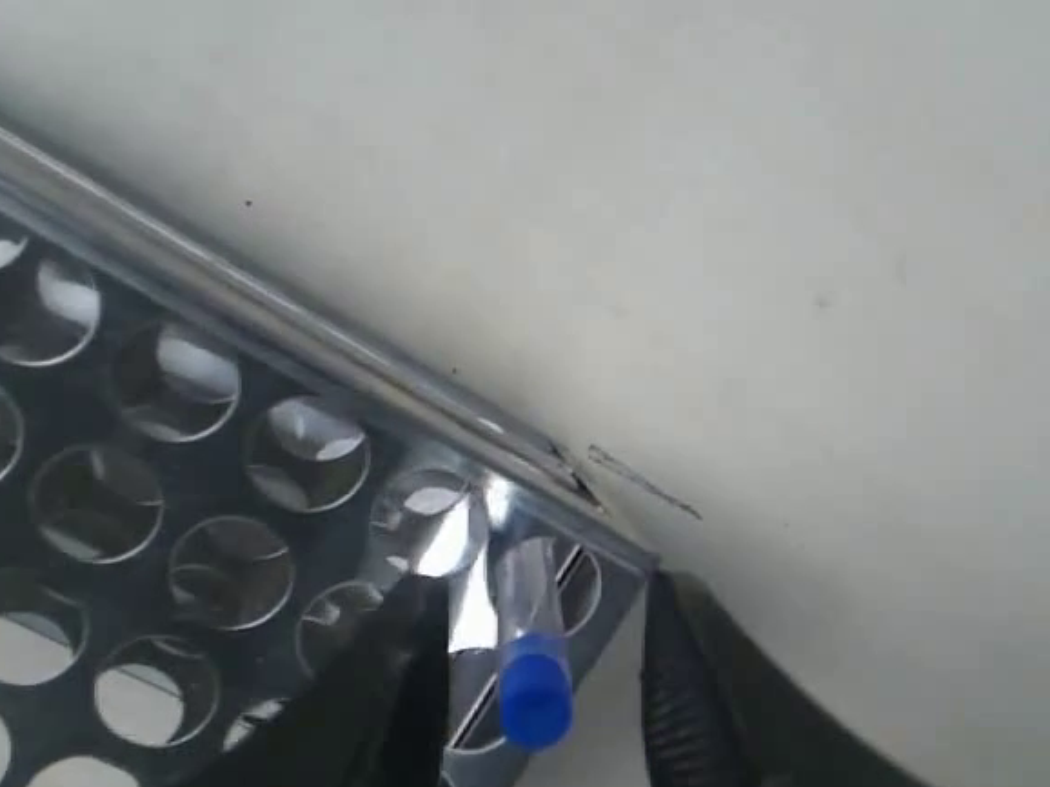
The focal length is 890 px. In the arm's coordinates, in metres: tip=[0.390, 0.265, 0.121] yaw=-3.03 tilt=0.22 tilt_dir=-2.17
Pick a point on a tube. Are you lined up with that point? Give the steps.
Tube: pixel (531, 660)
Spot straight below the gripper: (505, 507)
Error right in the picture ≈ 0.001 m
Error up in the picture ≈ -0.017 m
Picture right, in the arm's axes = (cos(yaw), sin(yaw)) = (cos(-3.03), sin(-3.03)) = (-0.994, -0.111)
Picture up, in the arm's axes = (-sin(yaw), cos(yaw)) = (0.111, -0.994)
Move = error right × picture right + error up × picture up = 0.001 × (-0.994, -0.111) + (-0.017) × (0.111, -0.994) = (-0.003, 0.017) m
New position = tip + move = (0.390, 0.265) + (-0.003, 0.017) = (0.387, 0.282) m
Distance to move = √((-0.003)² + 0.017²) = 0.017 m
Lined up (within 0.02 m)? 0.017 < 0.02, so yes
